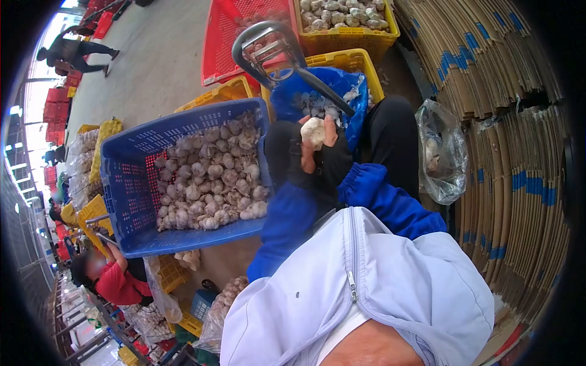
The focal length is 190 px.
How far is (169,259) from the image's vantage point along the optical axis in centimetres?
116.8

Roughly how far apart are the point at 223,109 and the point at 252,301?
518 mm

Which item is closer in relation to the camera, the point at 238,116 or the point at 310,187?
the point at 310,187

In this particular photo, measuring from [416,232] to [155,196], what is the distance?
3.012 feet

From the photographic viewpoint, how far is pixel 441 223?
27.1 cm

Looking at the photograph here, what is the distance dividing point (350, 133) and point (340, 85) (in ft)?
0.456

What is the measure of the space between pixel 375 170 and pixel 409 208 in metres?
0.101

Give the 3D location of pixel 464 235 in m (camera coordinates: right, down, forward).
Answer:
(0.739, 0.226, 0.502)

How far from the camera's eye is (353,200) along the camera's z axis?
12.32 inches

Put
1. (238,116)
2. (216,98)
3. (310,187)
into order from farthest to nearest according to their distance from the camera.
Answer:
(216,98) → (238,116) → (310,187)

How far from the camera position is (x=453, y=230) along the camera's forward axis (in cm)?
61.8

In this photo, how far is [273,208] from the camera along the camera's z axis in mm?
368

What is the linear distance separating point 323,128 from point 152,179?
75.9 centimetres

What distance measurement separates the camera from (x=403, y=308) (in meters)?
0.142

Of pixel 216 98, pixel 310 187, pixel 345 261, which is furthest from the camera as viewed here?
pixel 216 98

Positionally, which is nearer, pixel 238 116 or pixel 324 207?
pixel 324 207

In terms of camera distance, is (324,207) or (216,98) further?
(216,98)

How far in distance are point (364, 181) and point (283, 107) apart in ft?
1.041

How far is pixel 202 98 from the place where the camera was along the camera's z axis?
0.651 m

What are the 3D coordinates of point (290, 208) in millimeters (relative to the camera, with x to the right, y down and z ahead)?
(1, 52, 357)

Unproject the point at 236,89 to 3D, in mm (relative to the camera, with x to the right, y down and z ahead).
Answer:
(-205, -356, 639)

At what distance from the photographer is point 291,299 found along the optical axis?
0.203 m

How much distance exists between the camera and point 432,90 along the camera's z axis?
1.842ft
